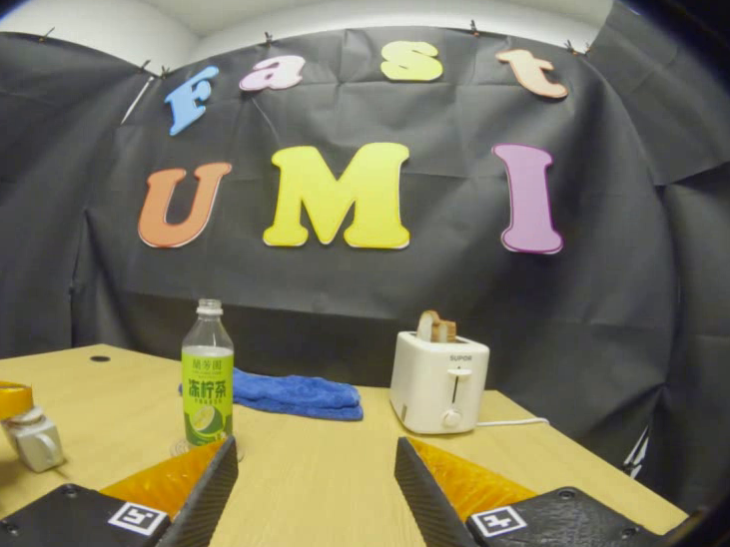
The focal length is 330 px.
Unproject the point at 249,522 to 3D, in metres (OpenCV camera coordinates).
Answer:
(-0.101, 0.270, 0.202)

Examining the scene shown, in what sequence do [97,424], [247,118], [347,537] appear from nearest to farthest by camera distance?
[347,537]
[97,424]
[247,118]

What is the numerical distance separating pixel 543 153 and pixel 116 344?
4.812 feet

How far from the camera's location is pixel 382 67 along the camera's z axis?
89.7cm

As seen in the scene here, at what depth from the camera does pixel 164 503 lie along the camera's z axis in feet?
0.20

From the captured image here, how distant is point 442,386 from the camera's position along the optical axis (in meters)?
0.45

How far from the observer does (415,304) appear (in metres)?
0.72

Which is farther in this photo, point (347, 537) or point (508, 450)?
point (508, 450)

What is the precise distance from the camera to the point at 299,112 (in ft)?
2.91

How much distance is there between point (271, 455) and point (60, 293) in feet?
3.49

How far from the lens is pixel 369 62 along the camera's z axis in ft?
2.99

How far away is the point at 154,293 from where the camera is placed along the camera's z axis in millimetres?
812

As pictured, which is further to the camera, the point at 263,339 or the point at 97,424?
the point at 263,339

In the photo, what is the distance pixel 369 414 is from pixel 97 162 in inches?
57.20

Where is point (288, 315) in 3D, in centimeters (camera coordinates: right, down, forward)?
(-18.3, 11.5, 74.4)

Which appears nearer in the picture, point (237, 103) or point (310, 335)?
point (310, 335)

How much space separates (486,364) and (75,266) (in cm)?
133.1

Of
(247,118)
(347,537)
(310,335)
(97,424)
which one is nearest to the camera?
(347,537)

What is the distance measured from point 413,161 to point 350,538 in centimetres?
86.0

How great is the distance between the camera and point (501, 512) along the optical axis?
0.06 m

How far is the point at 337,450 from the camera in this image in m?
0.40

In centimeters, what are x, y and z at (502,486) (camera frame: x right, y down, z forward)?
(5.3, 8.2, 8.1)

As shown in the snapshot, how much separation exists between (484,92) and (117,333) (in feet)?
4.89
